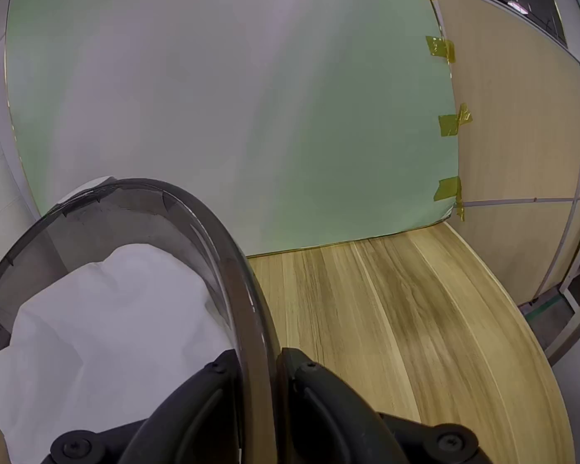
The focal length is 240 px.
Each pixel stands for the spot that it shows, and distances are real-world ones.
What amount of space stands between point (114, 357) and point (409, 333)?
0.40 metres

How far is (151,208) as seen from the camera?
0.582 ft

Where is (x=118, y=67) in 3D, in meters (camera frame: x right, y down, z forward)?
(-0.344, -0.363, 0.329)

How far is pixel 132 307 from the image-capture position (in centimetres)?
16.5

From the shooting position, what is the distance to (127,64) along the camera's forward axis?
0.33 metres

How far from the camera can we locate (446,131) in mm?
449

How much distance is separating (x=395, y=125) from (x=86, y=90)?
26.86 inches

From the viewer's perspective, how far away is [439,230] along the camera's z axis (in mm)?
537

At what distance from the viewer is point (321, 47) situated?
0.37 meters

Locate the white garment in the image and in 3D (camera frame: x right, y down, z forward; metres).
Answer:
(102, 338), at (-0.162, 0.092, 0.147)

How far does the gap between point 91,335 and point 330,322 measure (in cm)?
34.1

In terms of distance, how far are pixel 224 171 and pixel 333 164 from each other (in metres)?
0.22

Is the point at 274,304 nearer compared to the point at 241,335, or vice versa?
the point at 241,335

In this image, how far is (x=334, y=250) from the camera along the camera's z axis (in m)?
0.53

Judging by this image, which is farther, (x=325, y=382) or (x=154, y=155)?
(x=154, y=155)

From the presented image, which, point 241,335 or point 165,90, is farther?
point 165,90

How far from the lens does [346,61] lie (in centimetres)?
38.4

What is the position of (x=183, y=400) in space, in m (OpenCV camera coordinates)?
(-0.031, 0.052, 0.055)
